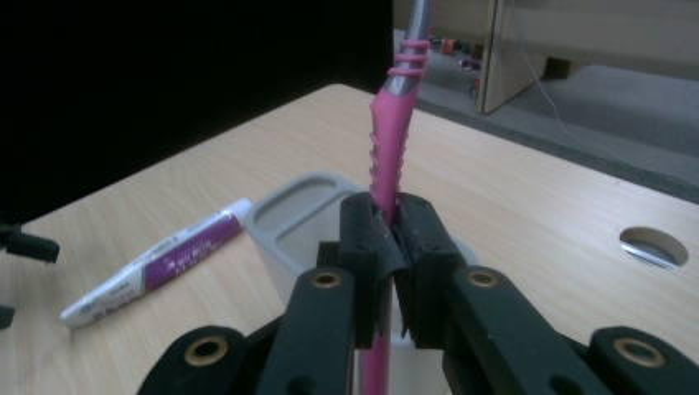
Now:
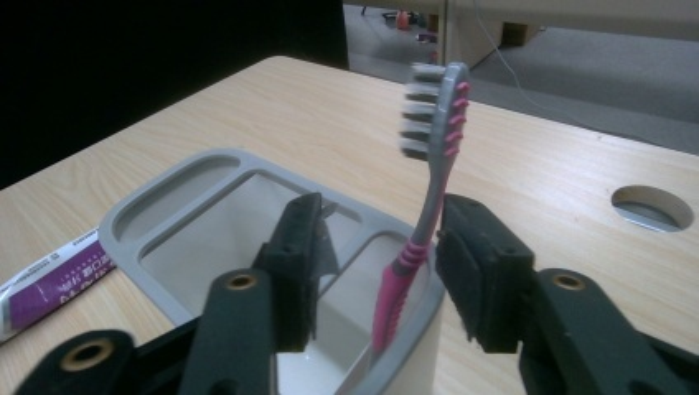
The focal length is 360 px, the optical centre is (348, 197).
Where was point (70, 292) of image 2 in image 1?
[182, 266]
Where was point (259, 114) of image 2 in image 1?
[323, 136]
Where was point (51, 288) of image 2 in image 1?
[171, 262]
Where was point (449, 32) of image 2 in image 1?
[492, 62]
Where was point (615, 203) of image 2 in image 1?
[625, 240]
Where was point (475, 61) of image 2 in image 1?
[516, 91]
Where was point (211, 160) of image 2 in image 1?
[313, 180]
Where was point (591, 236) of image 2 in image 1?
[597, 264]
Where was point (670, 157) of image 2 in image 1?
[677, 205]
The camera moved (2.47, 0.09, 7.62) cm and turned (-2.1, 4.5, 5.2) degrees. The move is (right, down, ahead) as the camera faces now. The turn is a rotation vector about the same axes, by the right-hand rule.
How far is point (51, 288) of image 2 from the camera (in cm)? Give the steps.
Match in image 1: (171, 262)
Lens distortion: small
Corrected for the turn = (171, 262) rotated by (2.1, -4.5, -5.2) degrees = (142, 269)
Disparity in x = 142 − 51 = 91 px
Pixels from centre = 142 − 348 = -206 px
Depth = (focal length × move right − pixels from centre × move ahead) ÷ disparity = (360 × 2.47 − (-206) × 7.62) ÷ 91 = (889.2 − (-1569.72)) ÷ 91 = 2458.92 ÷ 91 = 27.0 cm
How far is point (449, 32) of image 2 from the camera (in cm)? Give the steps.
Match in image 1: (492, 62)
Lens distortion: small
Corrected for the turn = (492, 62) rotated by (2.1, -4.5, -5.2) degrees = (449, 39)
Disparity in y = 39 − 32 = 7 px, too small to triangulate
Depth ≈ 150.6 cm
